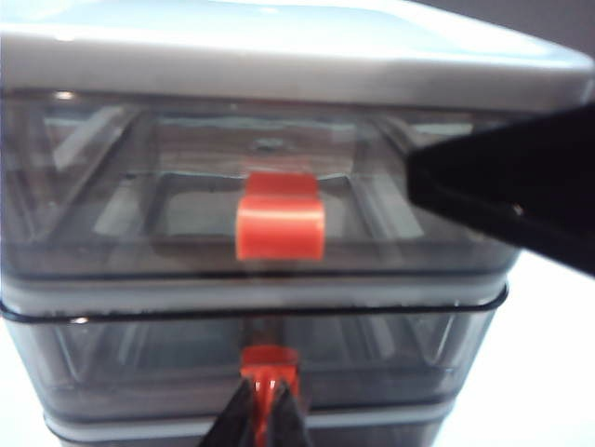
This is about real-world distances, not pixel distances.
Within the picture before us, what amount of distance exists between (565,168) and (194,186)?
0.066 metres

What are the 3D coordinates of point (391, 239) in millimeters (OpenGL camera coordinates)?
(20, -3, -96)

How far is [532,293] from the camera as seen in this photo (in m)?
0.281

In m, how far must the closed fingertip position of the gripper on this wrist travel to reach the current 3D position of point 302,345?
0.018

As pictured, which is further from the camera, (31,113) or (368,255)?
(368,255)

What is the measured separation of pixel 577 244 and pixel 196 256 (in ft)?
0.230

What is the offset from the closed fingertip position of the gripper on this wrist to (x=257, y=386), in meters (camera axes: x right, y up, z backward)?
(-0.002, -0.001, -0.006)

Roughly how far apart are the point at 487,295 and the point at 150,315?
84 mm

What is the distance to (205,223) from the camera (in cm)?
8.9

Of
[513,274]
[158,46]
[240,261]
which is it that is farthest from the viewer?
[513,274]

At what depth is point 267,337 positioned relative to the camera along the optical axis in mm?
105

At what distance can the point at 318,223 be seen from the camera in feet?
0.251

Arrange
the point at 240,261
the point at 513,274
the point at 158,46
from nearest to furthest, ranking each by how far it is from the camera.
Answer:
the point at 158,46, the point at 240,261, the point at 513,274

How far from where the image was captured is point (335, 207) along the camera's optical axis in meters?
0.089

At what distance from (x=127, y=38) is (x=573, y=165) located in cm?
7.5

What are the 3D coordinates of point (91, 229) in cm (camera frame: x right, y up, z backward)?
(-4.4, -0.1, -8.6)

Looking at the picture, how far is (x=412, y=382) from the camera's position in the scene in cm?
12.4

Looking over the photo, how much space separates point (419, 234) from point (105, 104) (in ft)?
0.228

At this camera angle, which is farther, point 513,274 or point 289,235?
point 513,274

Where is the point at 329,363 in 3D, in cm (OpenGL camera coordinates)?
(0.7, -3.8, -11.4)

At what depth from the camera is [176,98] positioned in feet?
0.248

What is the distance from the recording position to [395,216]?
3.69 inches

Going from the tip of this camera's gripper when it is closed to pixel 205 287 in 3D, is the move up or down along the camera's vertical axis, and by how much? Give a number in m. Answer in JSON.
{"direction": "up", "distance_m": 0.024}

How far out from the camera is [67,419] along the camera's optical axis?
0.111 m

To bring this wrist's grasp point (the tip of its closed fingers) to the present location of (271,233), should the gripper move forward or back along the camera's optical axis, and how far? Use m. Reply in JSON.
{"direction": "back", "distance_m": 0.019}

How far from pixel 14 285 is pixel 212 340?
0.044m

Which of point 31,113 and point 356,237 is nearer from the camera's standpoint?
point 31,113
